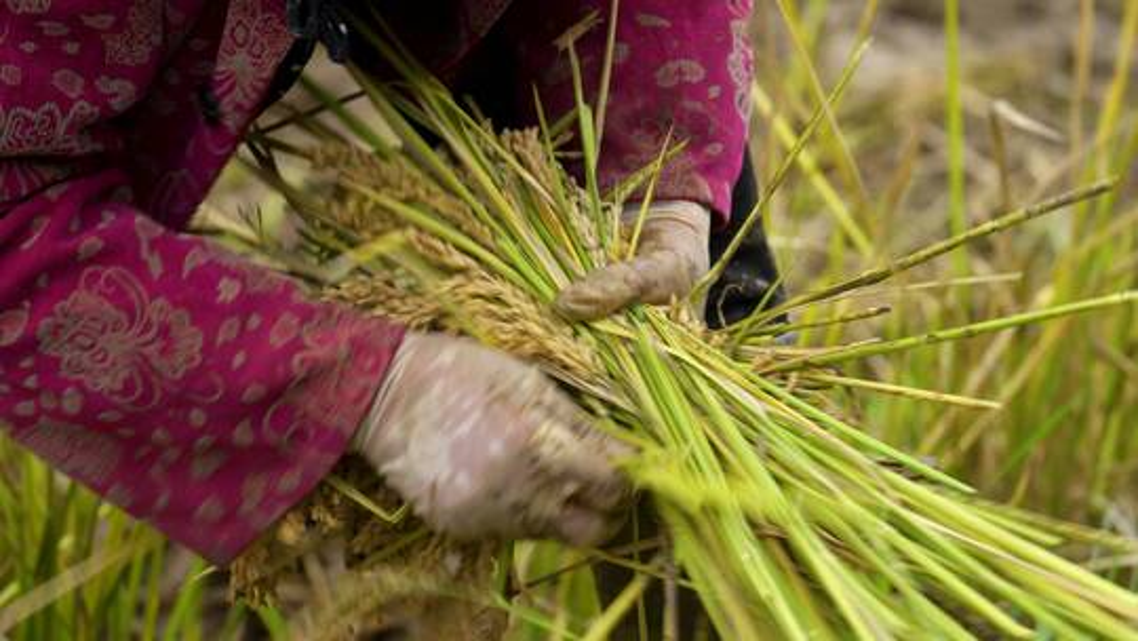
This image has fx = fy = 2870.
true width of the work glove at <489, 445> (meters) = 0.09
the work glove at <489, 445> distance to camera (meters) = 1.40
